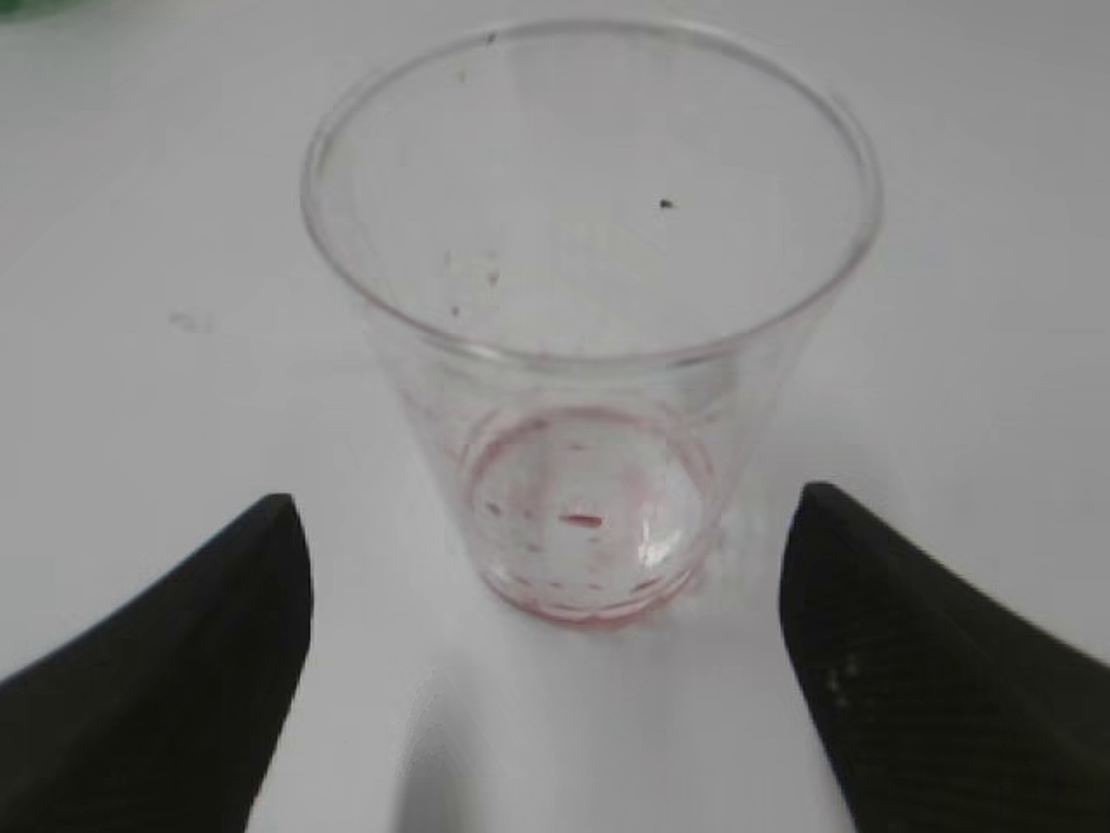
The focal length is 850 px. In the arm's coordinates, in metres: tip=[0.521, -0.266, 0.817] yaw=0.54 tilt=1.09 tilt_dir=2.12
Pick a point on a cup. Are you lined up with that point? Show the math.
Cup: at (614, 290)
Spot straight below the gripper: (553, 662)
Error right in the image ≈ 0.017 m
Error up in the image ≈ 0.092 m
Image right, in the arm's axes = (cos(yaw), sin(yaw)) = (cos(0.54), sin(0.54)) = (0.858, 0.514)
Image up, in the arm's axes = (-sin(yaw), cos(yaw)) = (-0.514, 0.858)
Move = error right × image right + error up × image up = 0.017 × (0.858, 0.514) + 0.092 × (-0.514, 0.858) = (-0.033, 0.088) m
New position = tip + move = (0.521, -0.266) + (-0.033, 0.088) = (0.488, -0.178) m
Distance to move = √((-0.033)² + 0.088²) = 0.094 m
Lined up (within 0.02 m)? 0.094 ≥ 0.02, so no
